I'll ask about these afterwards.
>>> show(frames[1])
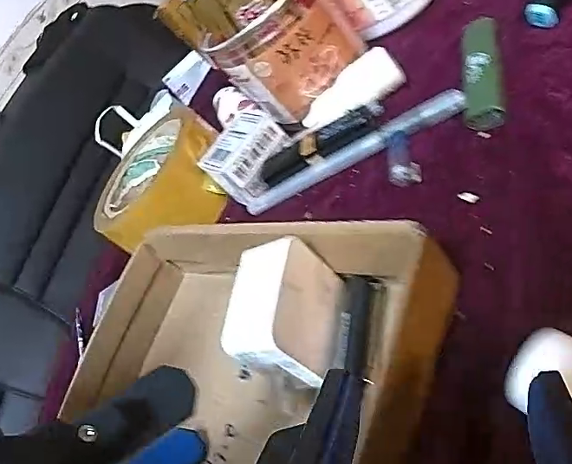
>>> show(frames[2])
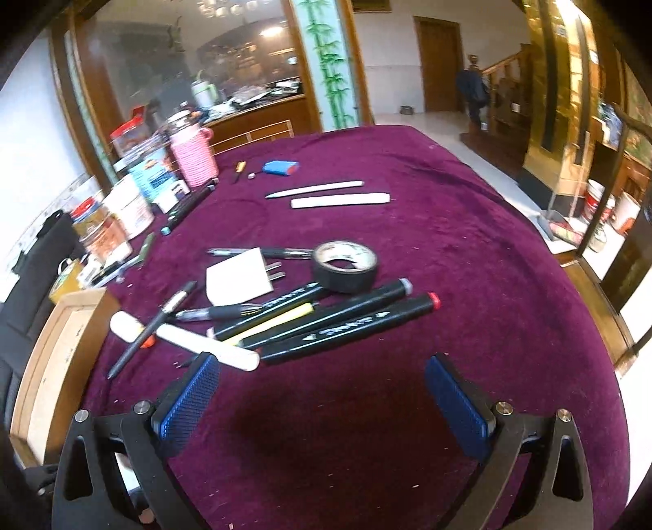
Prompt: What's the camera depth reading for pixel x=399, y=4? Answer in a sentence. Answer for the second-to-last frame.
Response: Its depth is about 335 millimetres.

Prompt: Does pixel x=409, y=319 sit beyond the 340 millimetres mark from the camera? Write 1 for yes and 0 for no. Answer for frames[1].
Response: 0

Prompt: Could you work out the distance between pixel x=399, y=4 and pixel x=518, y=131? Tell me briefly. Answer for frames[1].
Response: approx 160 millimetres

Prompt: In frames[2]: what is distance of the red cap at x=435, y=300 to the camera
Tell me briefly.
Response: 181 millimetres.

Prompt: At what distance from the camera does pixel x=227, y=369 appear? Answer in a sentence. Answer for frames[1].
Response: I'd say 261 millimetres.

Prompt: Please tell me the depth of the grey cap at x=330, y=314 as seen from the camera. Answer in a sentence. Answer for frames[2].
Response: That's 191 millimetres.

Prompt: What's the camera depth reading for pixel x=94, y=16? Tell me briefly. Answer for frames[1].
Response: About 1338 millimetres from the camera.

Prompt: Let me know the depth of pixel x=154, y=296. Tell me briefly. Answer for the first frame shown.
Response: 329 millimetres or so.

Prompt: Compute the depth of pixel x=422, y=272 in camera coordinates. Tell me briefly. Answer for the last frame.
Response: 219 millimetres, roughly.

